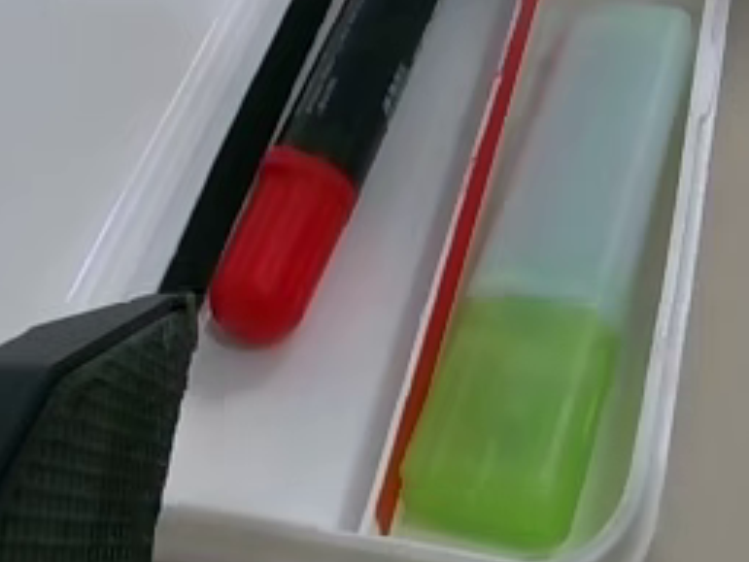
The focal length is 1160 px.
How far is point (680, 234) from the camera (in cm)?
19.4
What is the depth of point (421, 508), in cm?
17.5
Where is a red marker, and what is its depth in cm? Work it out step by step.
Location: (319, 161)
Endpoints: (305, 85), (386, 119)
Apparent size = sqrt((386 - 305)**2 + (119 - 85)**2) = 88 px
Actual size ~ 1.7 cm
Distance = focal length * actual size / apparent size = 1160 * 1.7 / 88 = 22.4 cm
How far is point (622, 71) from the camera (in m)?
0.222
